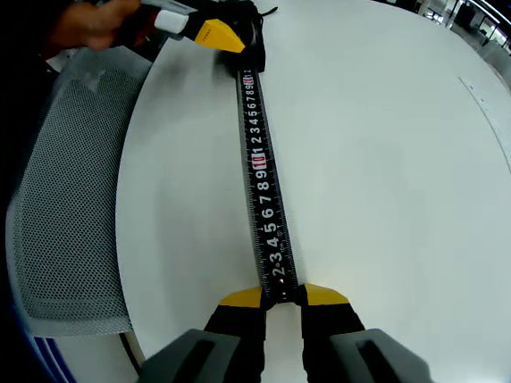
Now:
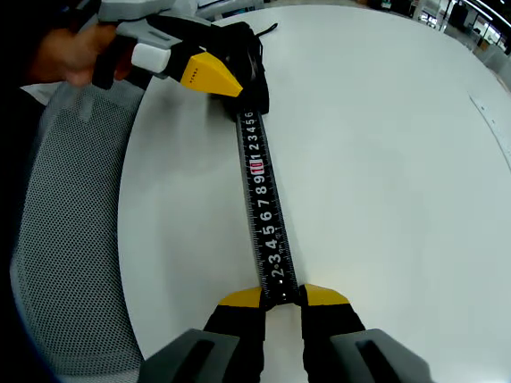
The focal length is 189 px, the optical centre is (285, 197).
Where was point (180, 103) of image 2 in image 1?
[186, 70]
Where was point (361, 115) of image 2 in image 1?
[347, 78]
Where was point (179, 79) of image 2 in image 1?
[193, 38]
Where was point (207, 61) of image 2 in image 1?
[218, 24]
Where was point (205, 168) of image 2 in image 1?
[206, 115]
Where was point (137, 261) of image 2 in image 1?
[132, 201]
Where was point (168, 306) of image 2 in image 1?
[156, 241]
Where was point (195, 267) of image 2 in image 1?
[187, 197]
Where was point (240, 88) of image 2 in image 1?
[243, 47]
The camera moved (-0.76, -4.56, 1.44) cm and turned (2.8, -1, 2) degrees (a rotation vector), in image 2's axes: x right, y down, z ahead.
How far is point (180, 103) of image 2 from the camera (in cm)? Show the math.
Same point in image 1: (186, 70)
Lens distortion: too large to triangulate
Depth ≈ 19.3 cm
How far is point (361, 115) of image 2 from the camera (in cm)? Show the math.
Same point in image 1: (347, 78)
Lens distortion: too large to triangulate
Depth ≈ 16.5 cm
